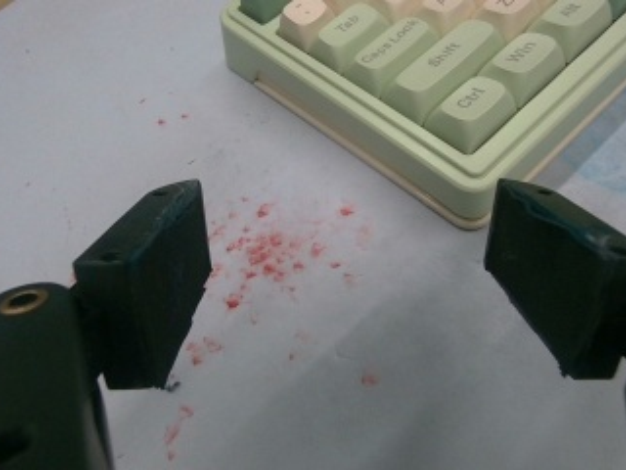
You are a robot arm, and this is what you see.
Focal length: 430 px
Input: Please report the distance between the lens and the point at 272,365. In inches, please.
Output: 5.1 in
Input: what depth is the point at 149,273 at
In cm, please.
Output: 7.9 cm
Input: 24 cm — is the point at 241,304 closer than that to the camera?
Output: yep
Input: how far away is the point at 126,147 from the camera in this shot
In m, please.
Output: 0.202 m
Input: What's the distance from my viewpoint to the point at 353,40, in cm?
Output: 14.8 cm
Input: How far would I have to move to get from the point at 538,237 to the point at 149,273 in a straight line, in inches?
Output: 3.0 in
